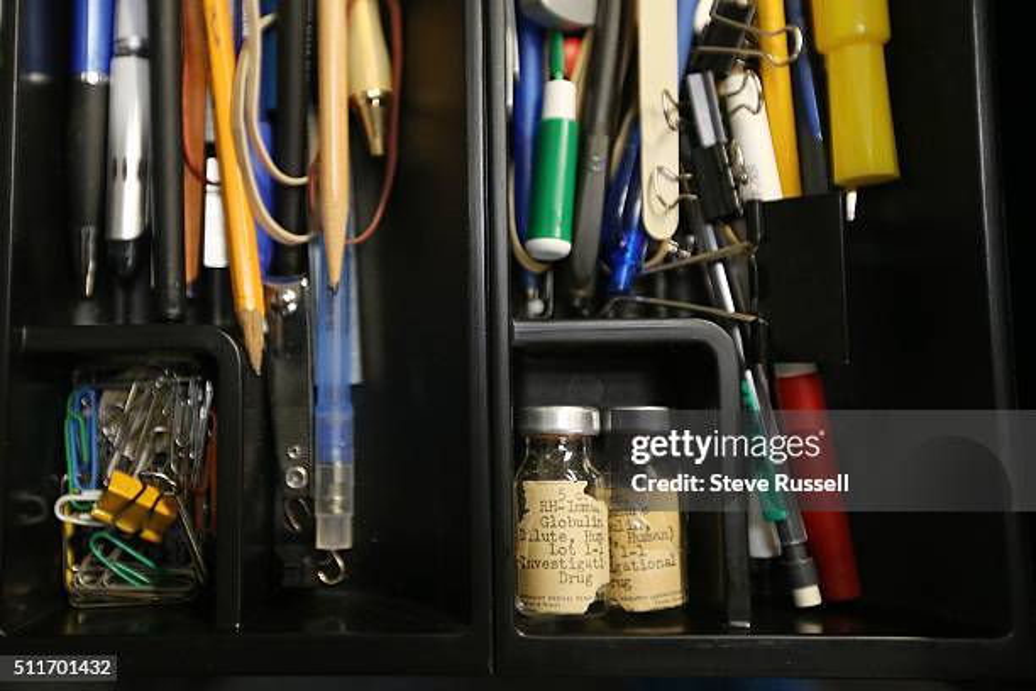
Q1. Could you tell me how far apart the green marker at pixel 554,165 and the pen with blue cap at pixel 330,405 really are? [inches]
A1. about 3.5in

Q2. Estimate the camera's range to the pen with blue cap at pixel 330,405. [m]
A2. about 0.383m

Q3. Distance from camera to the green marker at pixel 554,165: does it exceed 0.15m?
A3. yes

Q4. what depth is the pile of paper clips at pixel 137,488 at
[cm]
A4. about 36.6cm

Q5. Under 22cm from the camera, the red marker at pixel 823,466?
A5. no

